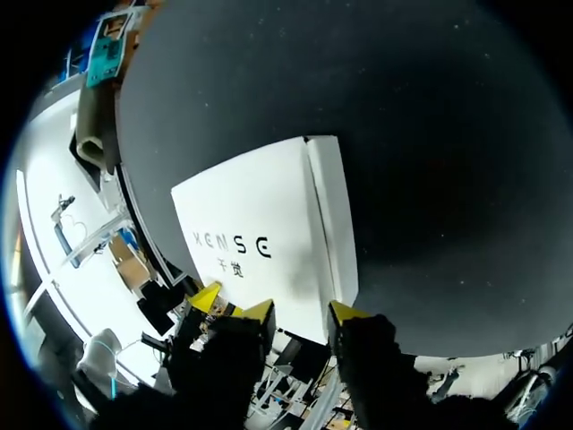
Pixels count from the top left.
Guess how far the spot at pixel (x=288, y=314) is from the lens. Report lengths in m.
Estimated at 0.143 metres.
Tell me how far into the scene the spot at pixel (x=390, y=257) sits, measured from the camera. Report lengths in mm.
The spot at pixel (x=390, y=257) sits about 137 millimetres away.
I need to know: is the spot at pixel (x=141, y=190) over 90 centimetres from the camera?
No.
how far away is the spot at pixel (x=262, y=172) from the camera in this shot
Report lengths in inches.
4.1 inches.
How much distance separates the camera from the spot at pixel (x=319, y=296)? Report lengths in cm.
Looks like 11.6 centimetres.
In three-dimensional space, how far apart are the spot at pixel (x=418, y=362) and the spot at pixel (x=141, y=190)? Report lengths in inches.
The distance is about 81.7 inches.
